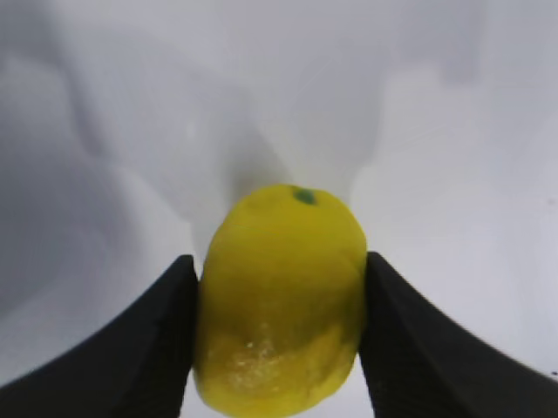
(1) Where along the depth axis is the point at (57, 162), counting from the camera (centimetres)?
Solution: 14 cm
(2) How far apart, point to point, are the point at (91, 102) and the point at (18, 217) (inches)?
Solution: 2 in
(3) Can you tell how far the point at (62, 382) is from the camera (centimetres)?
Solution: 6 cm
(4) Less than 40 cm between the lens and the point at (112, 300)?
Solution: yes
